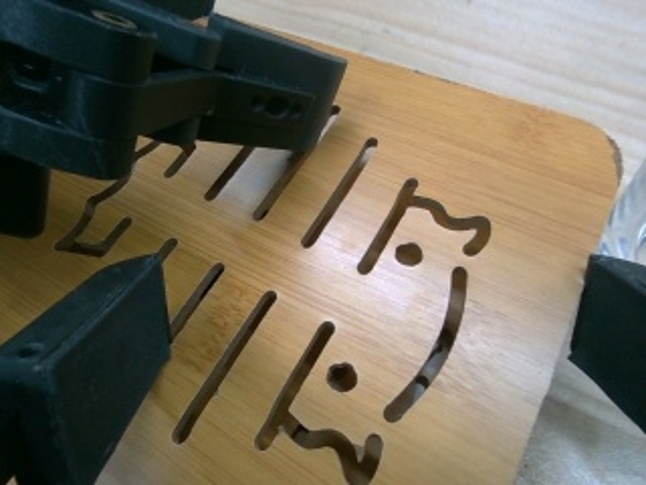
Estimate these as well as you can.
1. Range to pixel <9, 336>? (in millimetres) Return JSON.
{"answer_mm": 93}
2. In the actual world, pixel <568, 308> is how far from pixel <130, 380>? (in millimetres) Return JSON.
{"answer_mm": 78}
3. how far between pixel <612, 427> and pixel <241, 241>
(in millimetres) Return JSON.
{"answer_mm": 100}
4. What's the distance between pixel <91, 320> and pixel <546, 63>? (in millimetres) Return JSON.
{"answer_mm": 190}
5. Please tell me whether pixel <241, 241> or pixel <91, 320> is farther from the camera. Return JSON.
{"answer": "pixel <241, 241>"}
